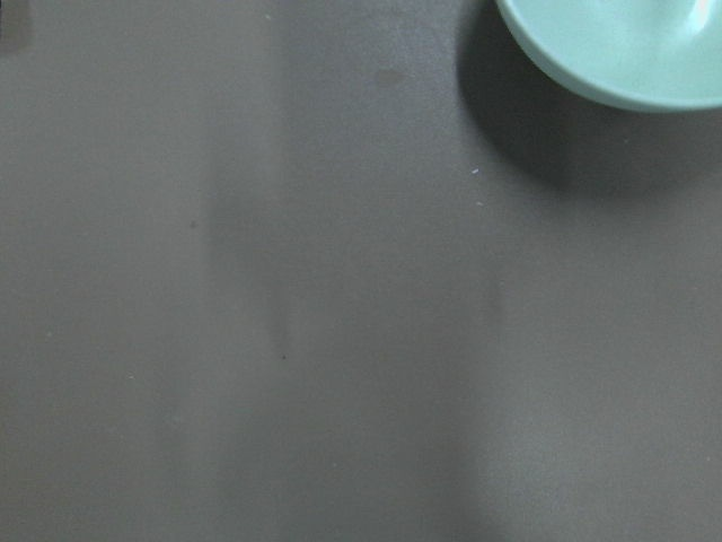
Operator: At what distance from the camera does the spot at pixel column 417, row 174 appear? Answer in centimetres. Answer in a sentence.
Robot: Seen from the camera, the spot at pixel column 417, row 174 lies at a depth of 23.2 centimetres.
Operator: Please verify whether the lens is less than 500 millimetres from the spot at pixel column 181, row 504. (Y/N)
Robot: Y.
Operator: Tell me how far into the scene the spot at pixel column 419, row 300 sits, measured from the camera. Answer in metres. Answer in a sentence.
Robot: The spot at pixel column 419, row 300 has a depth from the camera of 0.234 metres.
